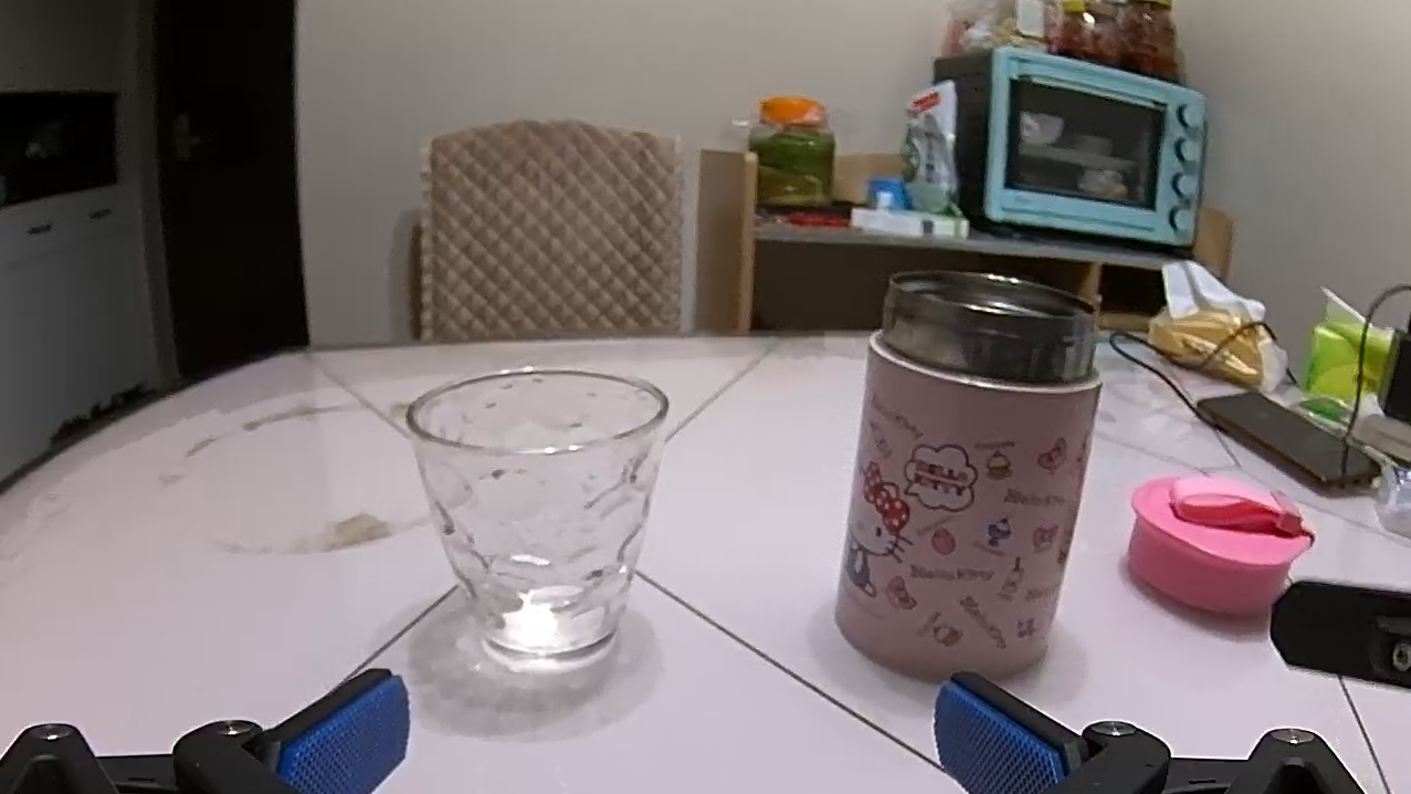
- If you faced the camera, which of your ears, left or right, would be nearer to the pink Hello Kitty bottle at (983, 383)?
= left
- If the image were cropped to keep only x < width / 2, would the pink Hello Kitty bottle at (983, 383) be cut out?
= yes
